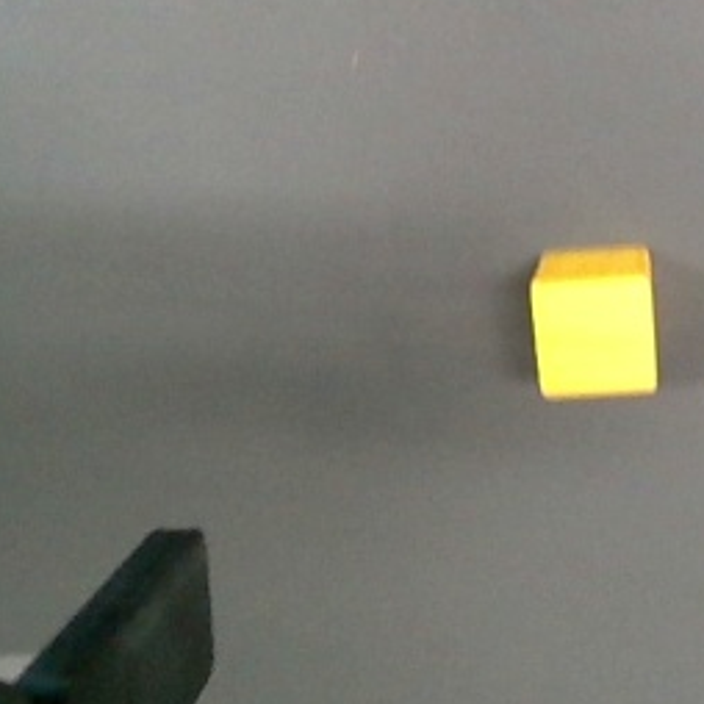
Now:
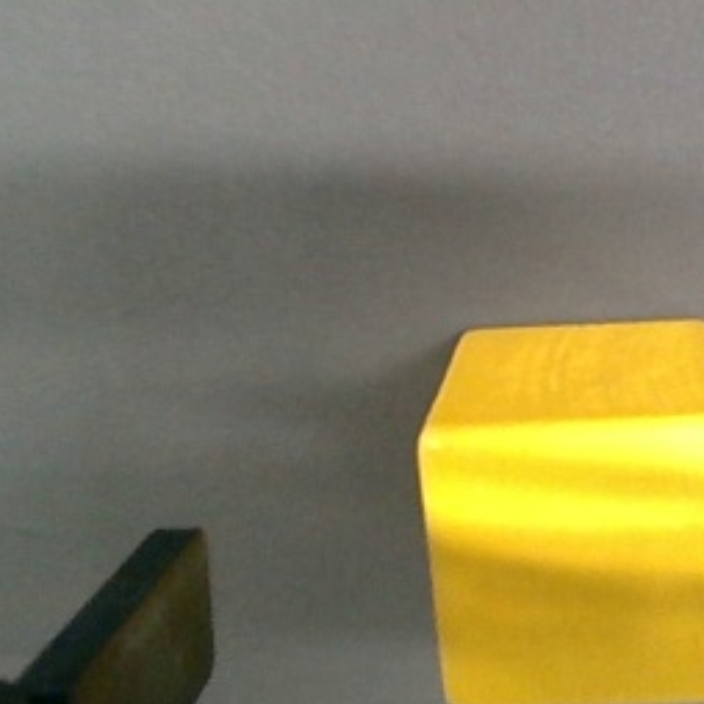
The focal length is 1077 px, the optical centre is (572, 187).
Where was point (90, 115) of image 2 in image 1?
[376, 166]
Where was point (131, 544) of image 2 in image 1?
[389, 353]
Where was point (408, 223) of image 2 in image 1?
[510, 210]
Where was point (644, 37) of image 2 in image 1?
[609, 131]
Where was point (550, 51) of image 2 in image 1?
[569, 137]
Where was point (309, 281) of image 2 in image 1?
[468, 235]
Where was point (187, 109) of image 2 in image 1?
[417, 163]
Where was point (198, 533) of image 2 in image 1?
on the gripper
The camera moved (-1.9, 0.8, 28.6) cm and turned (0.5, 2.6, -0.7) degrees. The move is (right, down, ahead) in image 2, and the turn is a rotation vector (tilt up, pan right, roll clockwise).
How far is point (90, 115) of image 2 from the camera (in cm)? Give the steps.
Match in image 1: (376, 166)
Lens distortion: small
Corrected for the turn = (376, 166) rotated by (-0.5, -2.6, 0.7) degrees = (325, 173)
Parallax in x = 325 − 90 = 235 px
Pixels from centre = 325 − 572 = -247 px
Depth = (focal length × move right − pixels from centre × move ahead) ÷ parallax = (1077 × (-1.9) − (-247) × 28.6) ÷ 235 = (-2046.3 − (-7064.2)) ÷ 235 = 5017.9 ÷ 235 = 21.4 cm
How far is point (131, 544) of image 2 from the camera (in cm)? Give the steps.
Match in image 1: (389, 353)
Lens distortion: small
Corrected for the turn = (389, 353) rotated by (-0.5, -2.6, 0.7) degrees = (336, 362)
Parallax in x = 336 − 131 = 205 px
Pixels from centre = 336 − 572 = -236 px
Depth = (focal length × move right − pixels from centre × move ahead) ÷ parallax = (1077 × (-1.9) − (-236) × 28.6) ÷ 205 = (-2046.3 − (-6749.6)) ÷ 205 = 4703.3 ÷ 205 = 22.9 cm
